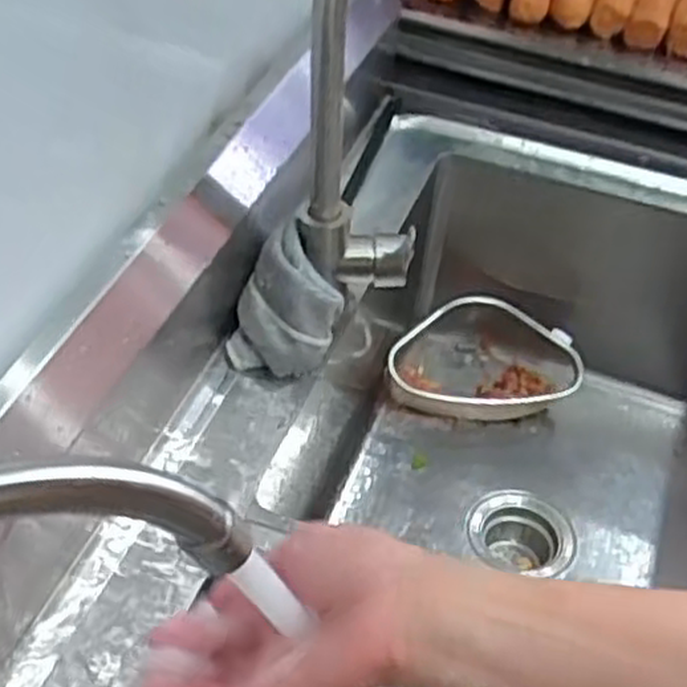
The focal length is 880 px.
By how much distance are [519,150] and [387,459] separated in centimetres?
35.5

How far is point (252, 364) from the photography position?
0.70 metres

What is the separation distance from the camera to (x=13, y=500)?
0.24 meters

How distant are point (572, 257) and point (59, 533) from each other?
0.89 metres

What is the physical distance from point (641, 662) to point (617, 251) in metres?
0.99

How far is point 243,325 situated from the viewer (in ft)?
2.33

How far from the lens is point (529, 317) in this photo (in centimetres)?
105.2

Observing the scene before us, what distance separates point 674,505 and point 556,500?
132 millimetres

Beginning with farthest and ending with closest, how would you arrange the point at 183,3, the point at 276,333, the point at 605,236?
the point at 605,236 → the point at 183,3 → the point at 276,333

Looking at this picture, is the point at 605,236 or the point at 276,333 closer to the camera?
the point at 276,333

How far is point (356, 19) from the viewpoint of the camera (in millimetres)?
1009

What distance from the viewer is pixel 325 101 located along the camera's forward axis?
673 mm

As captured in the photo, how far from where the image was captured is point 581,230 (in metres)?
1.21

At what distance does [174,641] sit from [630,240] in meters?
0.97

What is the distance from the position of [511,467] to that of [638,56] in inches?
19.89

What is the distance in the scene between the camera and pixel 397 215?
101.2 cm

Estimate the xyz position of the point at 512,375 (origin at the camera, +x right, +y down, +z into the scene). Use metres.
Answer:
(0.203, 0.045, 1.084)

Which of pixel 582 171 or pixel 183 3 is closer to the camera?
pixel 582 171

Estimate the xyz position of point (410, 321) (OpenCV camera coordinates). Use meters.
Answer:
(0.080, -0.020, 1.103)

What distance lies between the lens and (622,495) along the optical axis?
3.192ft

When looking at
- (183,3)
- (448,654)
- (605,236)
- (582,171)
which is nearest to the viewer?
(448,654)

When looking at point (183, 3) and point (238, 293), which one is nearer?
point (238, 293)

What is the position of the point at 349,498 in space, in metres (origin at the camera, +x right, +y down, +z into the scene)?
(0.006, 0.168, 0.926)
